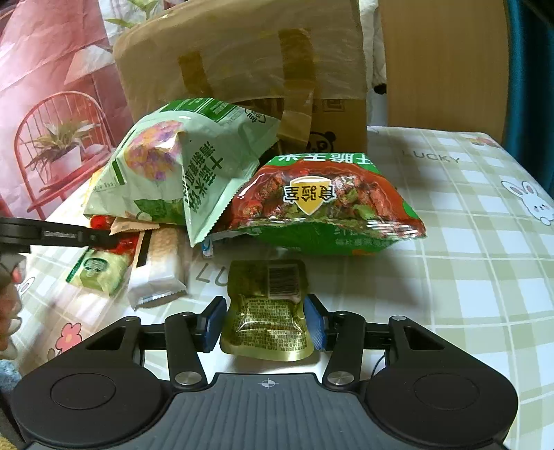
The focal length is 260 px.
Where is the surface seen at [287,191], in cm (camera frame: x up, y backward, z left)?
(3.1, -15.7, -1.2)

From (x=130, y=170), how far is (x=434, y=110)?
0.647 metres

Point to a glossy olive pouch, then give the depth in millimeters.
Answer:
[267, 312], 135 millimeters

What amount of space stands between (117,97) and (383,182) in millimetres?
1099

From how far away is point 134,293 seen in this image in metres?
0.193

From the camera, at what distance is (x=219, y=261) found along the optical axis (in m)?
0.221

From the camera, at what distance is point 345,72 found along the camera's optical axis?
0.189 metres

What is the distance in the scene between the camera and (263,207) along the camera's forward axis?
6.28 inches

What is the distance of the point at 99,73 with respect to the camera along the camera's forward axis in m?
0.691

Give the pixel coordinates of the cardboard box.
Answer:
(239, 65)

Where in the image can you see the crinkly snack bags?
(194, 166)

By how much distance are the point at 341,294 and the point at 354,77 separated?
0.188 metres

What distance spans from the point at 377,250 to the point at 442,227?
3.90 inches

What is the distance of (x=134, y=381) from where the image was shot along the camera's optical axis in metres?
0.051

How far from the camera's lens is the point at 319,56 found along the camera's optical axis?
7.29 inches

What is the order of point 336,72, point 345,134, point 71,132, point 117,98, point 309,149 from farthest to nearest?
point 117,98 → point 71,132 → point 309,149 → point 345,134 → point 336,72

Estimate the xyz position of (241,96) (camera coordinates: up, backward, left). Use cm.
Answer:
(14.8, -23.2, 2.7)

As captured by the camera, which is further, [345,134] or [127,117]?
[127,117]

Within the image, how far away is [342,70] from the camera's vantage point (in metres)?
0.189

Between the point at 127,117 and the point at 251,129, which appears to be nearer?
the point at 251,129
